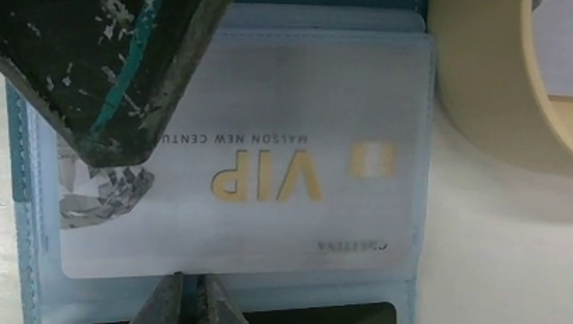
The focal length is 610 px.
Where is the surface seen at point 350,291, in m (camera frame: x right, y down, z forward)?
(0.016, 0.034, 0.160)

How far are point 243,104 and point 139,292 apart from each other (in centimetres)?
5.2

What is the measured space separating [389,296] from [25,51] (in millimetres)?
115

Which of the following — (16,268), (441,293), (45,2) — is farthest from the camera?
(441,293)

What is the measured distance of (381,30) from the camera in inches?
6.05

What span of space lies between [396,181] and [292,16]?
47 millimetres

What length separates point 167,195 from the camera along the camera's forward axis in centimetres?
13.9

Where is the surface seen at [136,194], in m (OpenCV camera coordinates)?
(-0.035, 0.007, 0.137)

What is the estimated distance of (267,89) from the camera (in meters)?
0.14

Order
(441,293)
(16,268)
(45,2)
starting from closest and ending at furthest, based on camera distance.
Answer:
(45,2) < (16,268) < (441,293)

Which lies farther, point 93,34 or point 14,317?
point 14,317

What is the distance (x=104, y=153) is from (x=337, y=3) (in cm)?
7.8

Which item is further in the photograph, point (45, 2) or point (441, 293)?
point (441, 293)

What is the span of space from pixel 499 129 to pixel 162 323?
91 millimetres

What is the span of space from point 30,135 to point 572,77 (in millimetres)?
138

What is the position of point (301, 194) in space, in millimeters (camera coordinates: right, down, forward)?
(3, 8, 148)

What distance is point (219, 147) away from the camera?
0.14 m

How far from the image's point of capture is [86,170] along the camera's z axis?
133 mm

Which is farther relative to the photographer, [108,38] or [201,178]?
[201,178]

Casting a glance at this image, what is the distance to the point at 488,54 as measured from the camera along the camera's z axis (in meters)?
0.14

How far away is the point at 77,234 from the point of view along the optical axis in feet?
0.44

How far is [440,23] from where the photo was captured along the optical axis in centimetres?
15.5

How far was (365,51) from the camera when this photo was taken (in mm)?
149
